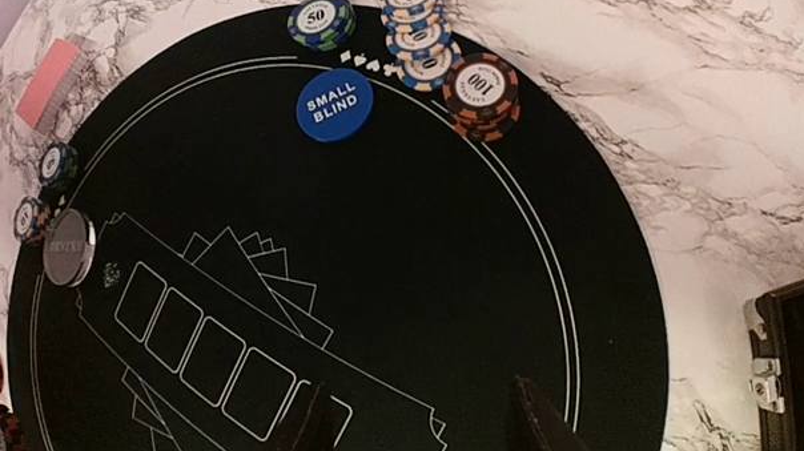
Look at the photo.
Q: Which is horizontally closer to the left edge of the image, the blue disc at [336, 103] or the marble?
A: the blue disc
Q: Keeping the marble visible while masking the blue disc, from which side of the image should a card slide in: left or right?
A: left
